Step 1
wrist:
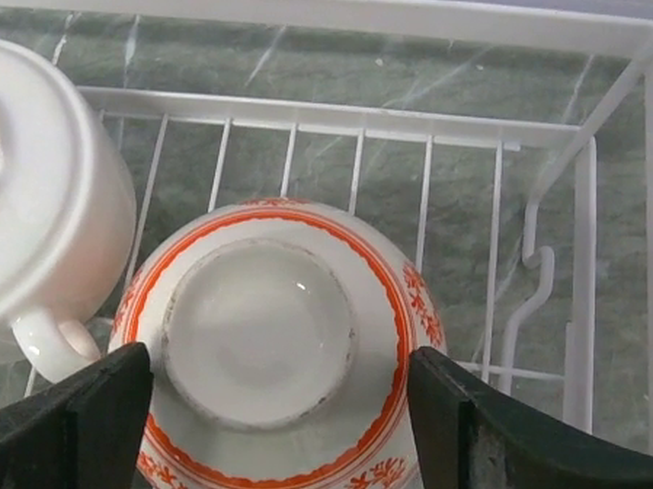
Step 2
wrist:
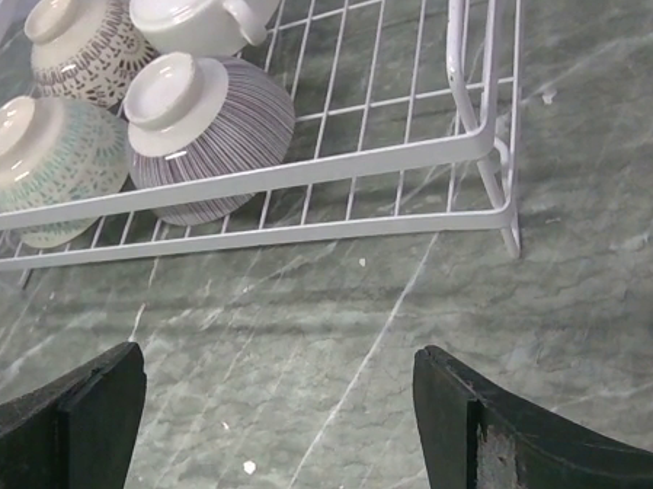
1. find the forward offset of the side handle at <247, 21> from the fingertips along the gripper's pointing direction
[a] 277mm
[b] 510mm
a
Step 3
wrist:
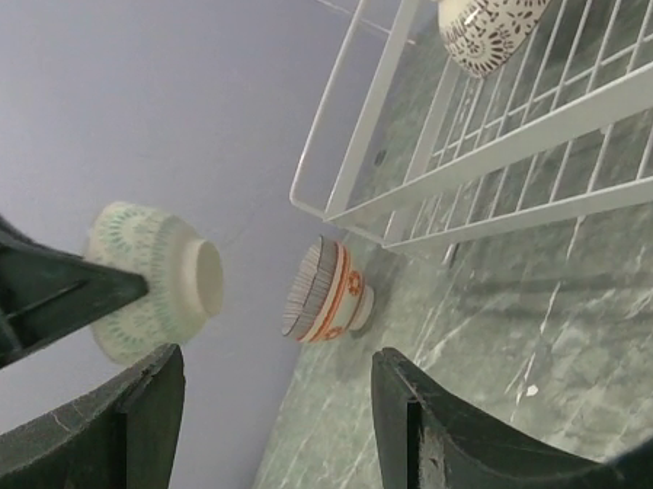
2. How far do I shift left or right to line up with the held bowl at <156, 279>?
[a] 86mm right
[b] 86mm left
b
